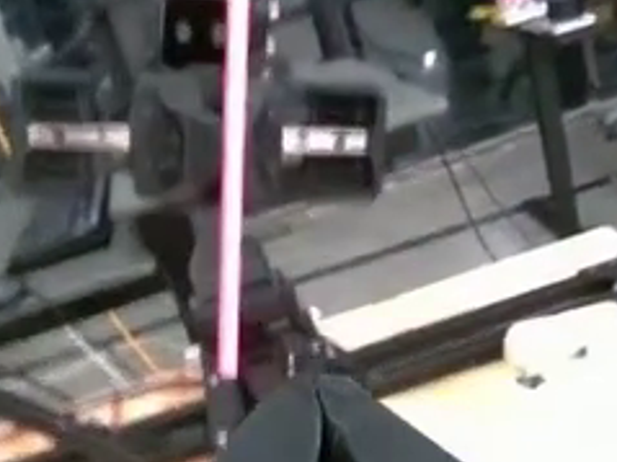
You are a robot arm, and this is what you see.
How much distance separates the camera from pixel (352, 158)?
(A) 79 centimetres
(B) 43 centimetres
B
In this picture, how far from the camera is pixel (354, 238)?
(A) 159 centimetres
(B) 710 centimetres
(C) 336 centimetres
C
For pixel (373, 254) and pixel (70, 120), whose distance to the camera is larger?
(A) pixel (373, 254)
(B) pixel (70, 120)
A
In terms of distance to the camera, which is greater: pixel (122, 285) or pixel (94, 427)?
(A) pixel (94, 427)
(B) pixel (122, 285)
B
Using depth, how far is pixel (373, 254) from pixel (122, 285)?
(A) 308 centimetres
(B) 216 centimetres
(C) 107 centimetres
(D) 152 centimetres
B
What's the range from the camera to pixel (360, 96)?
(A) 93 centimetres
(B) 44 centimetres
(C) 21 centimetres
B
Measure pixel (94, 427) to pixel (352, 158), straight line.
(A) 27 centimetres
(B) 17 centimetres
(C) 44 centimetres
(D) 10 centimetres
C
